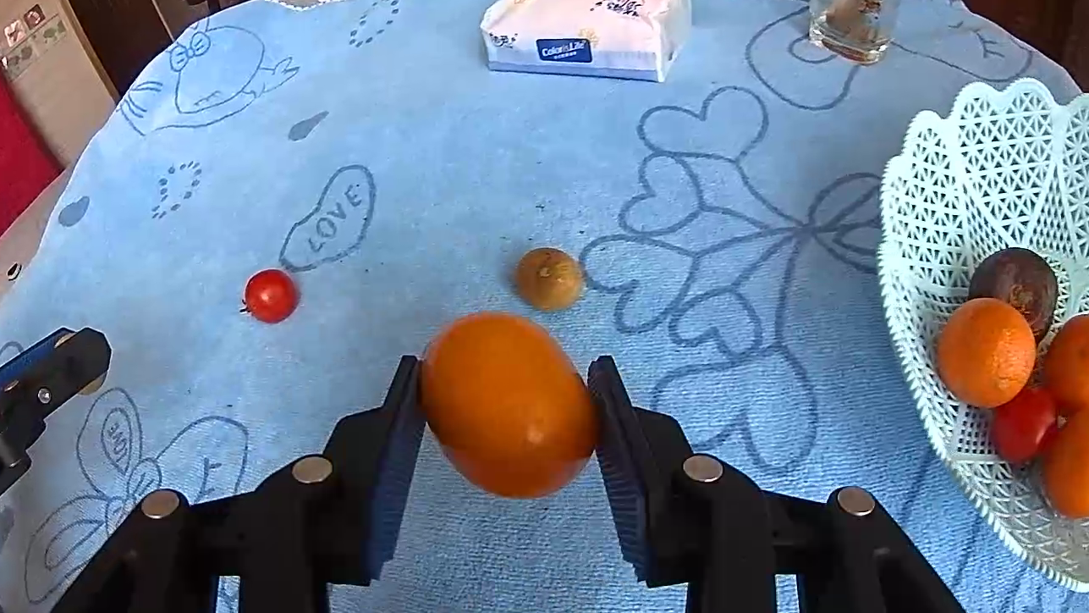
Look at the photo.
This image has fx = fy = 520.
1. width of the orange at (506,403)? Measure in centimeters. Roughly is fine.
3 centimeters
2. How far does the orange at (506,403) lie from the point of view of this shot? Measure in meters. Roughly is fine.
The camera is 0.10 meters from the orange at (506,403).
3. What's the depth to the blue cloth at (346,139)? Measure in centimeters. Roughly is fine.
The camera is 34 centimeters from the blue cloth at (346,139).
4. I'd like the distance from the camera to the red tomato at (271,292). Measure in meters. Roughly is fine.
Its depth is about 0.24 meters.
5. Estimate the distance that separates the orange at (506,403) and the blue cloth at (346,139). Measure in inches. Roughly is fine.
Somewhere around 11 inches.
